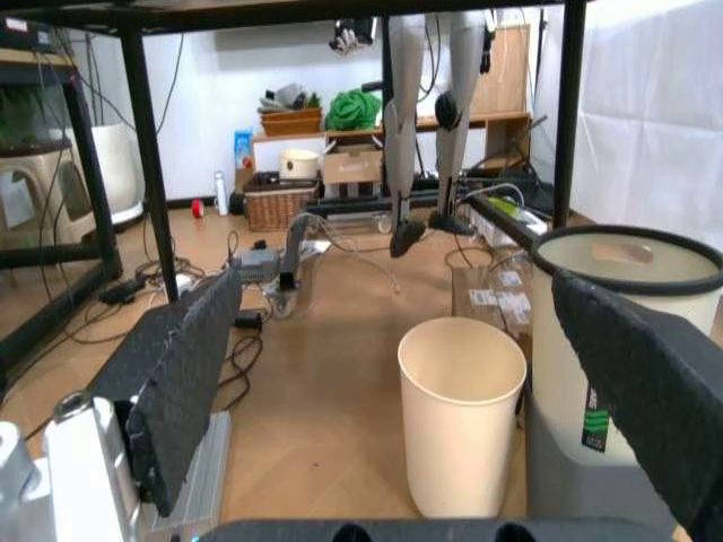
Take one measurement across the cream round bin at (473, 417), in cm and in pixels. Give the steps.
Physical size ≈ 19.0 cm
Edges: (402, 417), (514, 417)
Apparent size = 514 − 402 = 112 px
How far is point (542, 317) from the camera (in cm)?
52.6
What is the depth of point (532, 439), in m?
0.598
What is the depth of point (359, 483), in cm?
78.6
